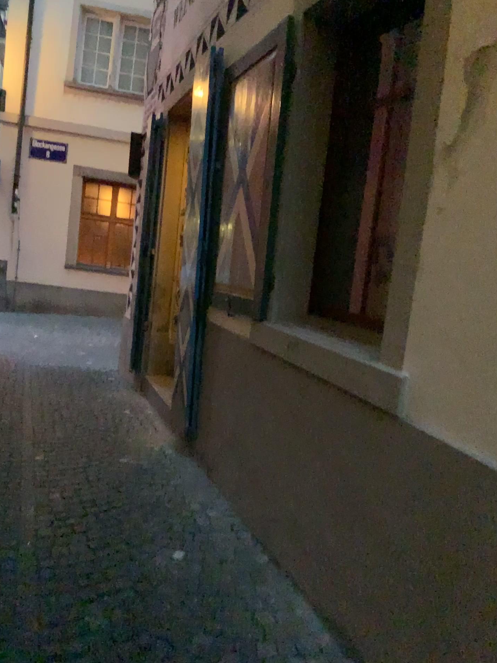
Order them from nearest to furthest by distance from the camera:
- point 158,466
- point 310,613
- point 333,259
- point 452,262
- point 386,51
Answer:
point 452,262, point 310,613, point 386,51, point 333,259, point 158,466

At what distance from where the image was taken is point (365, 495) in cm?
200

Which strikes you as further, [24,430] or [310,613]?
[24,430]

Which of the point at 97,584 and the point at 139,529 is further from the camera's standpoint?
the point at 139,529

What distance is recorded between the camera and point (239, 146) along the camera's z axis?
10.8ft

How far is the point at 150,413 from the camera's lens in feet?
16.2

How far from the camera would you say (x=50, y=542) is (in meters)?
2.59

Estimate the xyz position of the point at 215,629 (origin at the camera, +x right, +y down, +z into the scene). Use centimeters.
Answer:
(-12, 111, 208)

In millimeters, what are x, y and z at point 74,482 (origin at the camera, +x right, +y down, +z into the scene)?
(-1034, 894, 3318)

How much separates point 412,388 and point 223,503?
171 centimetres

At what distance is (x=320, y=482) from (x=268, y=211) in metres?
1.40

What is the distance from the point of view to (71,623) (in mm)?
2039

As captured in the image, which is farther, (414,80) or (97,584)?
(97,584)

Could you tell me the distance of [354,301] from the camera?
265cm

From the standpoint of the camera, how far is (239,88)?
3279mm

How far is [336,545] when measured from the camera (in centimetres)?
216

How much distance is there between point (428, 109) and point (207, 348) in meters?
2.26

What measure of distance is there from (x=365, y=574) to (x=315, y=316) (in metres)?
1.31

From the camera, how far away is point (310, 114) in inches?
108

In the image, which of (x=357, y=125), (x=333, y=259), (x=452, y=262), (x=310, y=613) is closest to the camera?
(x=452, y=262)

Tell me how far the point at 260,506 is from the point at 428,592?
4.13 ft

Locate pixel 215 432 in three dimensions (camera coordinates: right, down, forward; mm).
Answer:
(-206, 635, 3515)

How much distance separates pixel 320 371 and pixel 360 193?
2.99 ft
